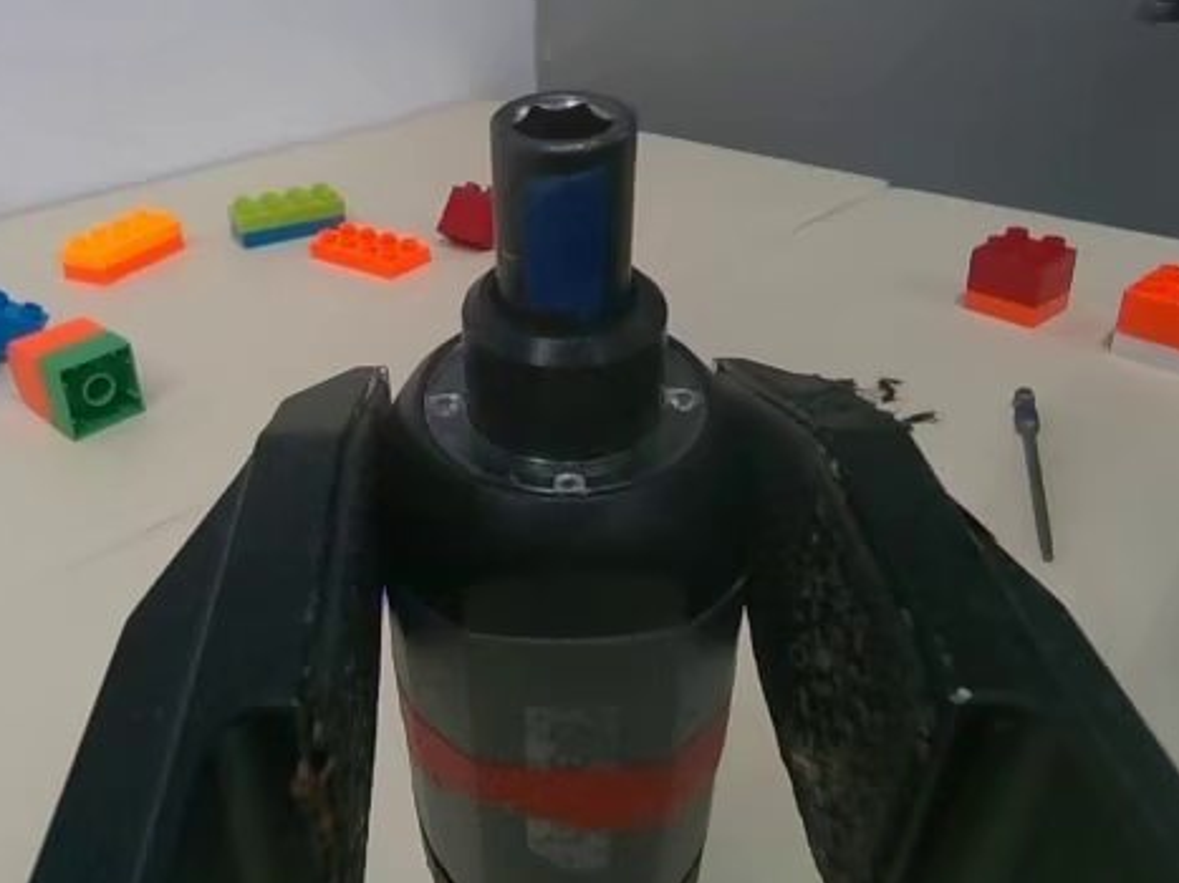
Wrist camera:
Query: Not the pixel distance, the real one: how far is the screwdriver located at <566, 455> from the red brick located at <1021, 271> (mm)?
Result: Close to 406 millimeters.
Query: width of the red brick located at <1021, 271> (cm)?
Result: About 4.1 centimeters.
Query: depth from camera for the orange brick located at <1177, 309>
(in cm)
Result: Maybe 37.4 centimeters.
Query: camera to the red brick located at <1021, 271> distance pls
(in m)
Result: That's 0.417 meters.
